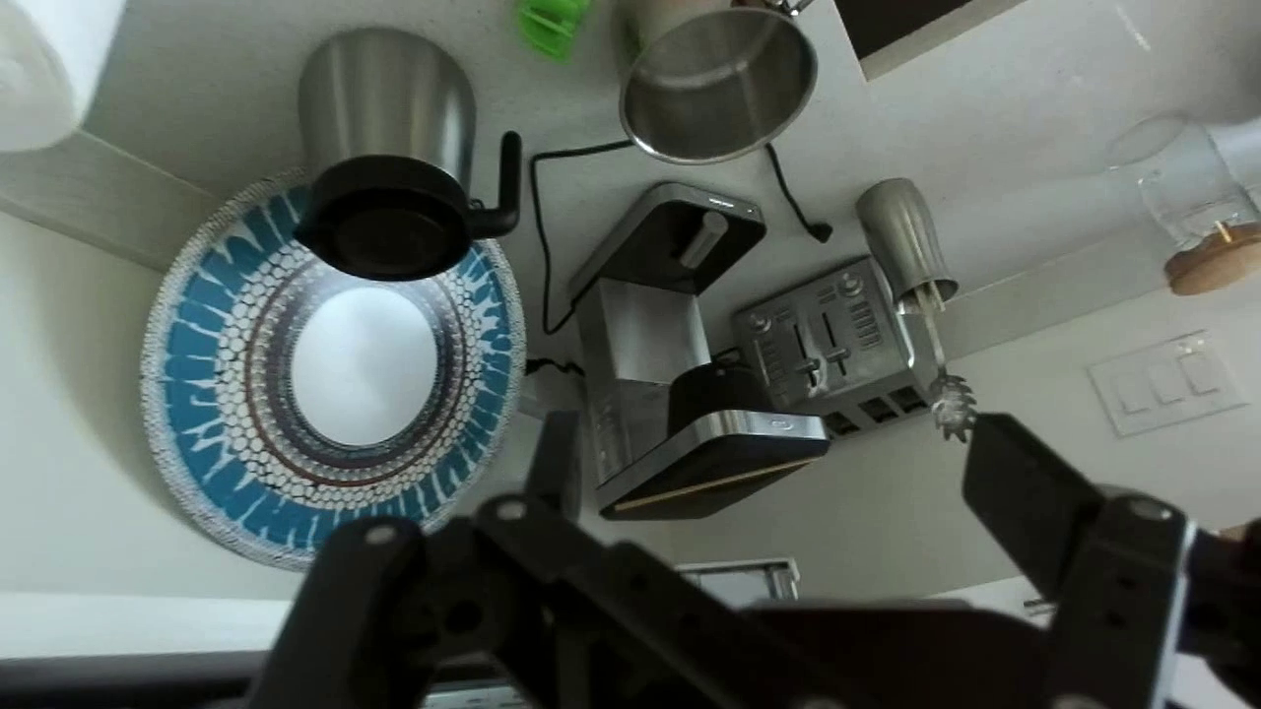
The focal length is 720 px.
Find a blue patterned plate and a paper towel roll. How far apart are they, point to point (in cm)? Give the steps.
Blue patterned plate: pixel (273, 479), depth ≈ 67.5 cm
Paper towel roll: pixel (54, 31), depth ≈ 27.7 cm
Gap across the image ≈ 26.6 cm
Depth gap = 67.5 − 27.7 = 39.8 cm
Distance = √(gap across the image² + depth gap²) = √(26.6² + 39.8²) = 47.9 cm
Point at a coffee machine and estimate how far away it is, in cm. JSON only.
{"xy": [697, 444], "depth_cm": 71.5}
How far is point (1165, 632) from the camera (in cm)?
8.3
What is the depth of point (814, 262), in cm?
105.2
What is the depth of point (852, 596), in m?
1.202
